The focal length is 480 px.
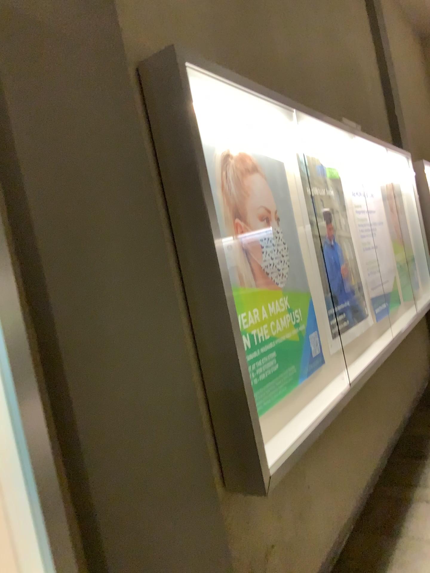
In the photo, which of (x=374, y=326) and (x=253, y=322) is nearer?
(x=253, y=322)

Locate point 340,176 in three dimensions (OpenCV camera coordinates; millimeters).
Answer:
(828, -677, 3113)

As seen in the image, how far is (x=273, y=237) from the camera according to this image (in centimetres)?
217

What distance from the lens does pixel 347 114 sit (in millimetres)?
3826

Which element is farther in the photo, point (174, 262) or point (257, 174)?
point (257, 174)

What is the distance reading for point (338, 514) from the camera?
2379 mm

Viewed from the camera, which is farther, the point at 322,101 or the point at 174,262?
the point at 322,101

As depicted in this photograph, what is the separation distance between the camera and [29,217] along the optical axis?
3.56 feet

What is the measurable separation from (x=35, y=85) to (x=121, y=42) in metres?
0.47

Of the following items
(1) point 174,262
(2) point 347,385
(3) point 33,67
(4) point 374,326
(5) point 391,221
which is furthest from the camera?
(5) point 391,221

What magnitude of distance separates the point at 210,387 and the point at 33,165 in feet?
2.94

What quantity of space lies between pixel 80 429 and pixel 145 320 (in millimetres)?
349

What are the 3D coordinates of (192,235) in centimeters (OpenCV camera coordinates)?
(-7, -15, 156)

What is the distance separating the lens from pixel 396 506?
262 centimetres

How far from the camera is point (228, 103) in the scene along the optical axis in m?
1.90

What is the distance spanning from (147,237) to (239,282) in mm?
579

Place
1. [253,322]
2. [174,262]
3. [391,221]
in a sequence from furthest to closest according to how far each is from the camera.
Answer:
[391,221], [253,322], [174,262]

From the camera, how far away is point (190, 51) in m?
1.87

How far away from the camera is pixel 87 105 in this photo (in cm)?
127

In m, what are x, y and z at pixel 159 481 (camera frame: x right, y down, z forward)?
(-0.15, 0.54, 1.27)

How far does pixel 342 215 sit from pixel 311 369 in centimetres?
116

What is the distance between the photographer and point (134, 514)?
46.6 inches

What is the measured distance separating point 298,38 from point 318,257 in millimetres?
1509
